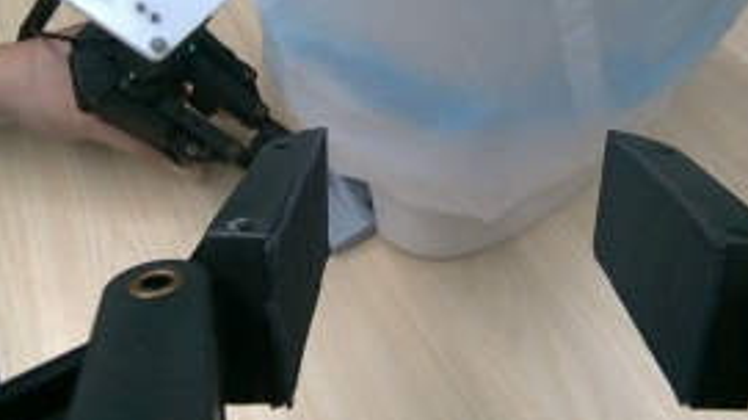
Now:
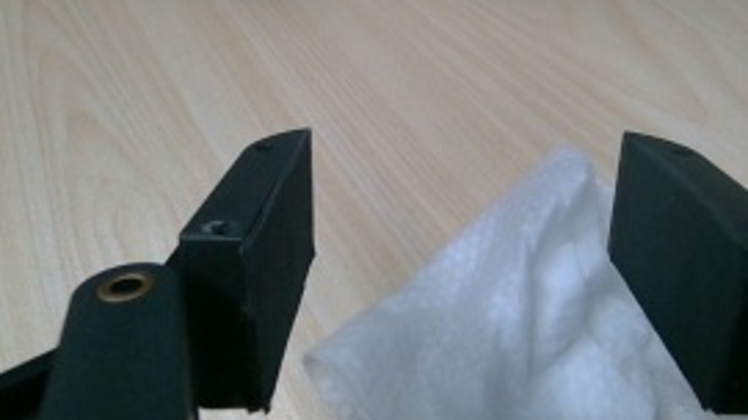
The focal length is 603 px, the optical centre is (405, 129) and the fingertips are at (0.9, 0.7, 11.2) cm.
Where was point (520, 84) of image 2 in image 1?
[472, 399]
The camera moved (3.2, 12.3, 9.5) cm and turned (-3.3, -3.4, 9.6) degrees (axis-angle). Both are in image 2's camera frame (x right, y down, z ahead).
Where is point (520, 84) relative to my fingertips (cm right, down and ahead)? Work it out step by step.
In image 1: (472, 399)
Lens distortion: small
Without the rotation = (472, 399) rotated by (3.3, 3.4, -9.6) degrees = (547, 343)
Disparity in y = 343 - 84 = 259 px
Pixels from centre = 343 - 129 = 214 px
Depth = (focal length * move down - pixels from centre * move ahead) / disparity = (603 * 12.3 - 214 * 9.5) / 259 = (7416.9 - 2033) / 259 = 5383.9 / 259 = 20.8 cm
Right of the camera = (x - centre x) * depth / focal length = (520 - 405) * 20.8 / 603 = 4.0 cm
Down from the camera = (y - centre y) * depth / focal length = (84 - 129) * 20.8 / 603 = -1.6 cm
Offset = (right, down, depth) - fingertips = (4.0, -1.6, 20.8) - (0.9, 0.7, 11.2) = (3.1, -2.3, 9.6) cm
If I closed now, would that point be between the fingertips? no
